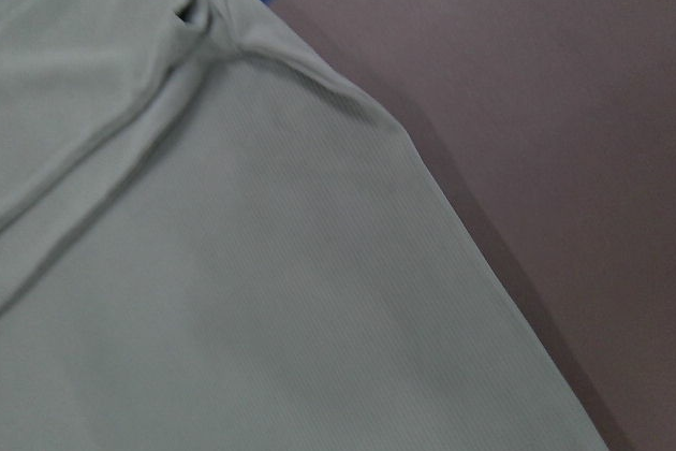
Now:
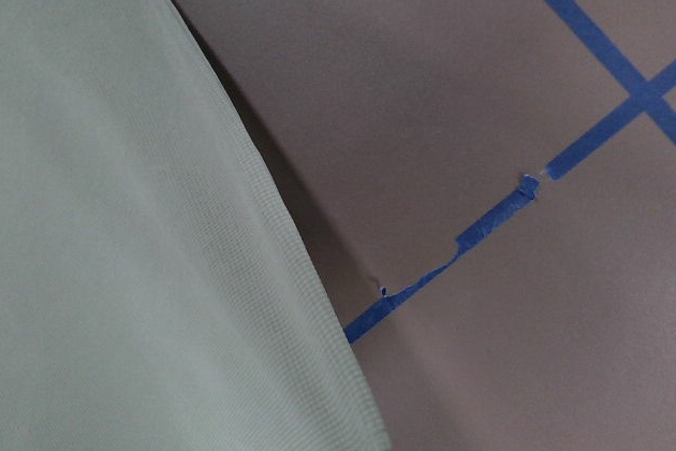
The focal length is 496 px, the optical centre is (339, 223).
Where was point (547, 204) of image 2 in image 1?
out of view
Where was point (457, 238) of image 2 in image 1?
out of view
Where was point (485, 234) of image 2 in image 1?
out of view
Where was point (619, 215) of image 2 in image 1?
out of view
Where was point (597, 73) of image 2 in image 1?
out of view
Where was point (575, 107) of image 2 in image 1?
out of view
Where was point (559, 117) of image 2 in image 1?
out of view
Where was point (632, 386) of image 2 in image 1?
out of view
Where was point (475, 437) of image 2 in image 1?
out of view
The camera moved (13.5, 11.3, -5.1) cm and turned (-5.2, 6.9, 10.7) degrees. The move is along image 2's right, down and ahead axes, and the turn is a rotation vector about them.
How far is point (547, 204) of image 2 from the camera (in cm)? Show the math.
In image 1: out of view, so can't triangulate
Depth by eye ≈ 26.6 cm
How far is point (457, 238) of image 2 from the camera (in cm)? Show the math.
In image 1: out of view, so can't triangulate
Depth by eye ≈ 28.0 cm
